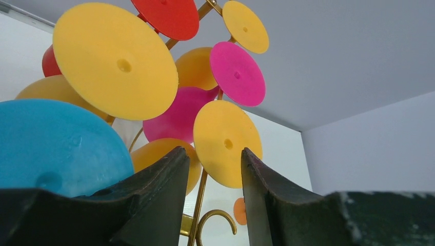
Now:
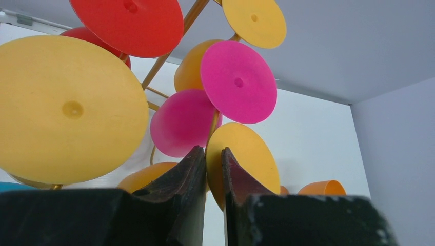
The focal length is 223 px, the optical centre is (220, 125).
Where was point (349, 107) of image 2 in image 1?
[299, 134]
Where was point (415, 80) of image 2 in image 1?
[350, 113]
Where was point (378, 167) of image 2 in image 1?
[324, 187]
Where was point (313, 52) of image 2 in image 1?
[275, 78]
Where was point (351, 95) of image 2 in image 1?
[302, 122]
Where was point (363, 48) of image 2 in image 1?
[314, 80]
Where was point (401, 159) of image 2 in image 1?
[342, 179]
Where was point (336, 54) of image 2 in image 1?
[293, 83]
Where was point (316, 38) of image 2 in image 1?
[278, 66]
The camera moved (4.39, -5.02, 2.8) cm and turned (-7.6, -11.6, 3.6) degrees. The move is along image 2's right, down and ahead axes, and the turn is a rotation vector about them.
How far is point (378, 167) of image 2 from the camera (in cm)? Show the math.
In image 1: (324, 187)
Lens distortion: small
With the camera's turn undone = (324, 187) rotated by (7.6, 11.6, -3.6) degrees = (385, 153)
Shift in y = 153 - 167 = -14 px
Pixels from centre = 153 - 125 = 28 px
Depth = (focal length · move down - pixels from centre · move ahead) / shift = (223 · (-5.02) - 28 · 2.8) / (-14) = (-1119.46 - 78.4) / (-14) = -1197.86 / (-14) = 85.6 cm
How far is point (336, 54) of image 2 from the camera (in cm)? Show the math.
In image 1: (293, 83)
Lens distortion: small
With the camera's turn undone = (293, 83) rotated by (7.6, 11.6, -3.6) degrees = (347, 39)
Shift in y = 39 - 54 = -15 px
Pixels from centre = 39 - 125 = -86 px
Depth = (focal length · move down - pixels from centre · move ahead) / shift = (223 · (-5.02) - (-86) · 2.8) / (-15) = (-1119.46 - (-240.8)) / (-15) = -878.66 / (-15) = 58.6 cm
